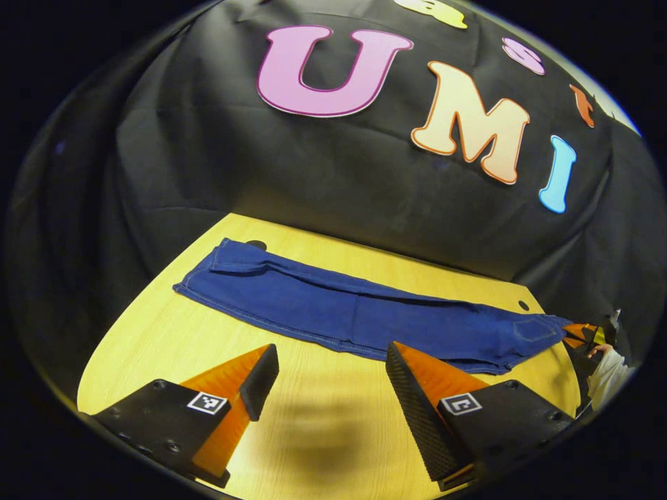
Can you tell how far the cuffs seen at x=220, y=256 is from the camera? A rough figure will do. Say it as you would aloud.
Forty centimetres.
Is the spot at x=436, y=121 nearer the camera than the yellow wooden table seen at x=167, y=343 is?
Nope.
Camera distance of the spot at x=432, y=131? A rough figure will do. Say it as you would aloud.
Thirty-eight centimetres.
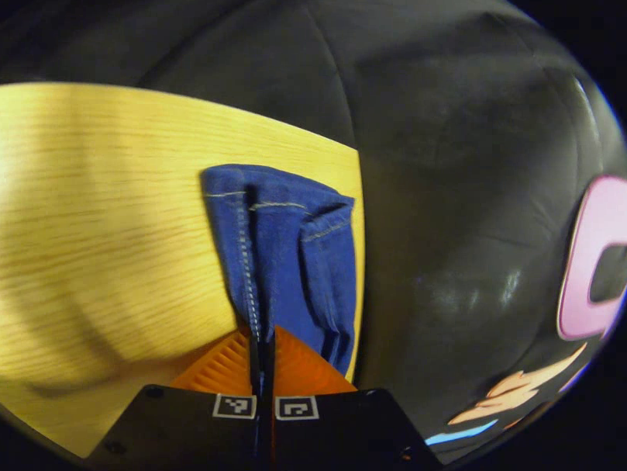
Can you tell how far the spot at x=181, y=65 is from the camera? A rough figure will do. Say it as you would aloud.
Thirty-two centimetres.
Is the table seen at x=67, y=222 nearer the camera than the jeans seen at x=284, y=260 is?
Yep.
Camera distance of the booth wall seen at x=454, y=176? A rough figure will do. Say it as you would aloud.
Thirty centimetres.
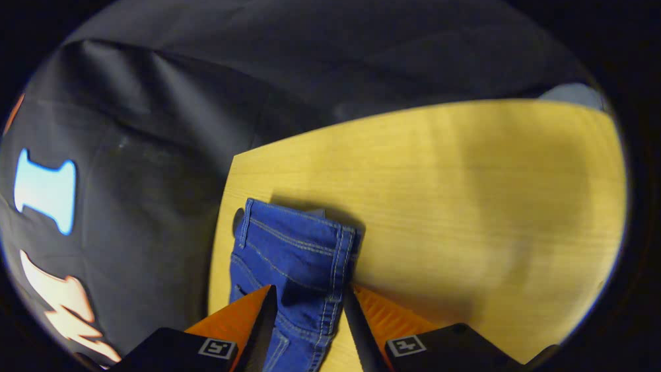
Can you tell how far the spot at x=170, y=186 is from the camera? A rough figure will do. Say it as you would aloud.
Twenty-five centimetres.
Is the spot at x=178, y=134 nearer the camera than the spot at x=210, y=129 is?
Yep.
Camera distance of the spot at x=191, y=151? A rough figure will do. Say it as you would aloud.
Twenty-nine centimetres.
